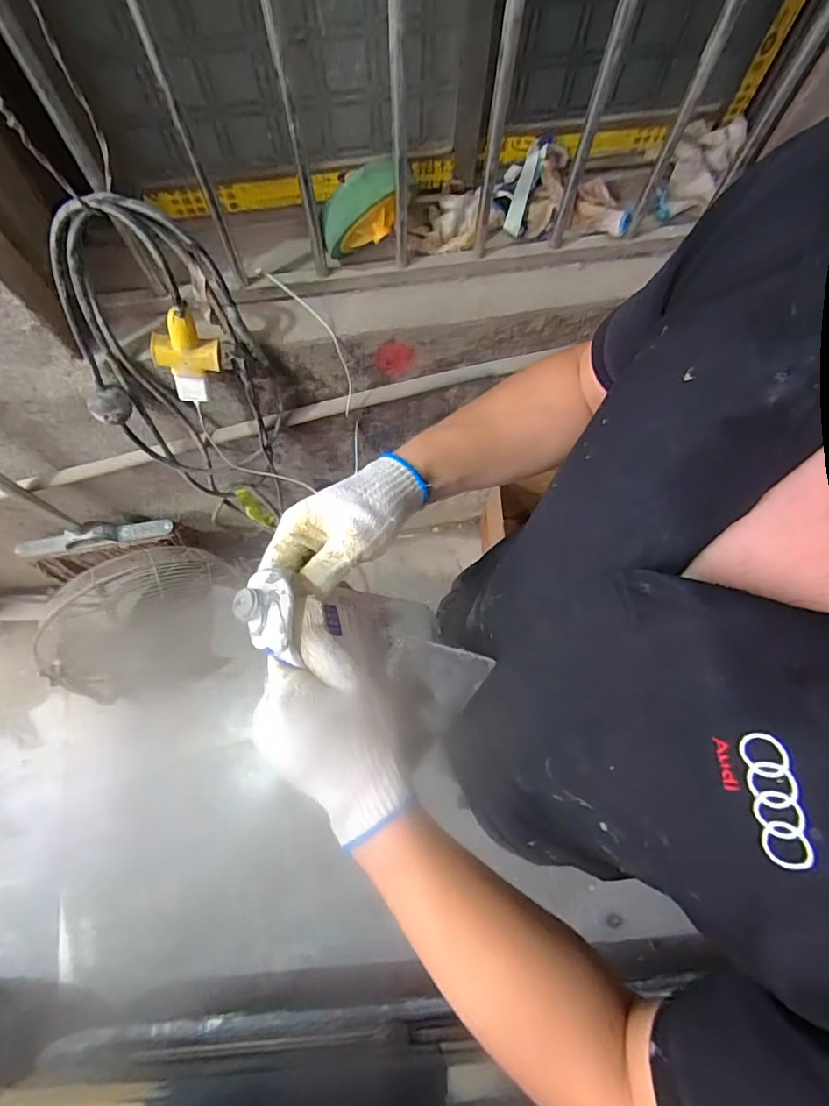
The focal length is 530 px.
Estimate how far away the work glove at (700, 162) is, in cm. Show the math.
Edges: (743, 116), (660, 221)
Actual span ≈ 20.4 cm
Span in pixels = √((743 - 660)² + (221 - 116)²) = 134 px
Depth = focal length × actual span / span in pixels = 530 × 20.4 / 134 = 80.7 cm
